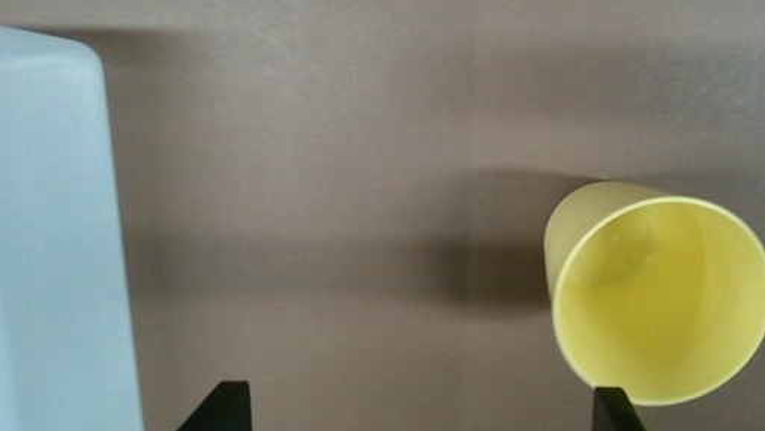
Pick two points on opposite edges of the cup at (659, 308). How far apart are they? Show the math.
True size ≈ 7.6 cm
Opposite edges: (659, 191), (659, 404)
Apparent size = 404 − 191 = 213 px
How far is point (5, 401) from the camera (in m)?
0.196
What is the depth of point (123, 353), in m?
0.277
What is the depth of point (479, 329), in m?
0.284
